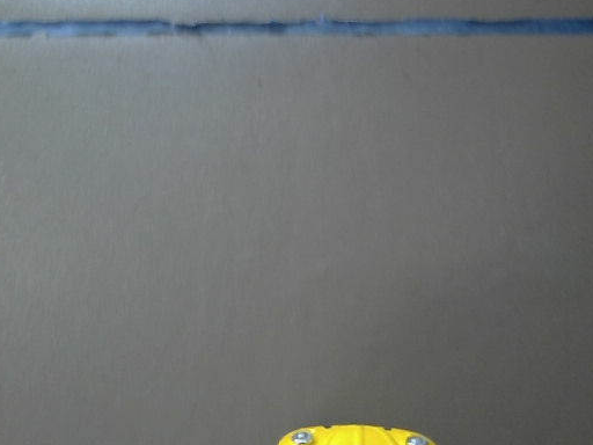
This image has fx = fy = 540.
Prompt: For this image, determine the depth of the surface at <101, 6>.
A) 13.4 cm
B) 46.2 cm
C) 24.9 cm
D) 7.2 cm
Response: C)

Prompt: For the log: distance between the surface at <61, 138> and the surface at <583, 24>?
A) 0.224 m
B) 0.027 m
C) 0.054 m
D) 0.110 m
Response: A)

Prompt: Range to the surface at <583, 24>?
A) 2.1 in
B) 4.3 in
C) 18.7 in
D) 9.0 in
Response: D)

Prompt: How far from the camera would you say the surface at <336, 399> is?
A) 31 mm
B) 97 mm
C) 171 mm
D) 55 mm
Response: C)

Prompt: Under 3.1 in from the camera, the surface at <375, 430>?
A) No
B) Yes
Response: A)

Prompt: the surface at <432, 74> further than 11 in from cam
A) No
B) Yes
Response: A)

